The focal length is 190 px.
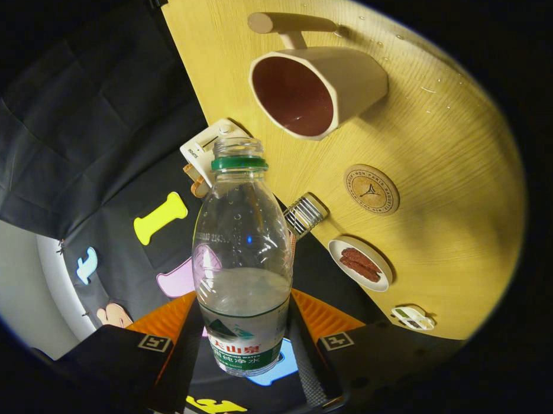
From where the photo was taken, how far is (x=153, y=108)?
2.113 feet

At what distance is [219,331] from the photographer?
0.091 m

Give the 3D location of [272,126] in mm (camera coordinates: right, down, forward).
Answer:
(-2, -185, 360)

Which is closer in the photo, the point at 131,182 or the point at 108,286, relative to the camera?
the point at 108,286

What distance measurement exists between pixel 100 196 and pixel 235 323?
1158mm

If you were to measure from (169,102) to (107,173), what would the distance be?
0.527 meters

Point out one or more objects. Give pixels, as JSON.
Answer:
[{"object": "bench", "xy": [455, 170]}]

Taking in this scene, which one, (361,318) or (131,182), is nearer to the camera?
(361,318)

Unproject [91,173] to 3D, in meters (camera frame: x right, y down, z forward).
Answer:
(-0.914, -0.213, 0.625)

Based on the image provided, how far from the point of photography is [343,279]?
58.4 cm

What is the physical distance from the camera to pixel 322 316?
9.8 centimetres

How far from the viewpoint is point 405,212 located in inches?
9.50

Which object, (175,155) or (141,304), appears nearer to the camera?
(141,304)

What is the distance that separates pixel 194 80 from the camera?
1.345ft

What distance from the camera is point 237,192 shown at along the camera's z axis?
9.9cm

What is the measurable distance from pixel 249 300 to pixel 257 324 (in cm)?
2.0

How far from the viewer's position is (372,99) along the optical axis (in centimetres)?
12.9

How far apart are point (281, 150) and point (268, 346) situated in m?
0.400
